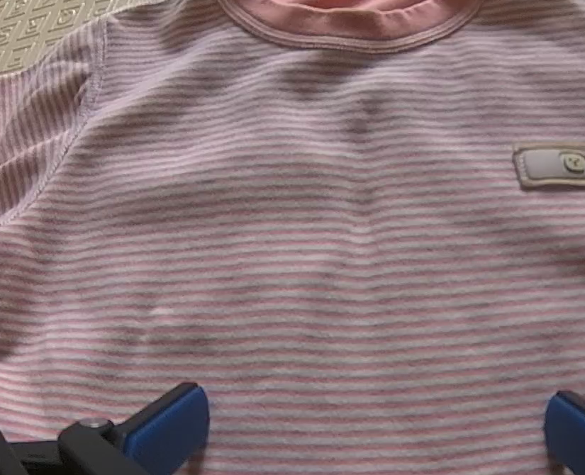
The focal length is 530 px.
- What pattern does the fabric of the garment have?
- Thin horizontal stripes
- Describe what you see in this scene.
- A pink and grey striped top with a plain pink collar is spread out and fills most of the view, with a small light patch on its right side. A cream, embossed surface shows at the top left corner. Two gripper fingers with blue pads reach in from the lower edges.
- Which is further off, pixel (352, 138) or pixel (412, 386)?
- Pixel (352, 138).
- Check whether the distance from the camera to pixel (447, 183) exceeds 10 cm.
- Yes.
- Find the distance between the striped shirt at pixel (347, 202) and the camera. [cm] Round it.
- 18 cm.
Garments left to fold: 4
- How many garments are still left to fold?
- 4 garments
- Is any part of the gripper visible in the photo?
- Yes, its blue-padded fingers show at the bottom left and bottom right.
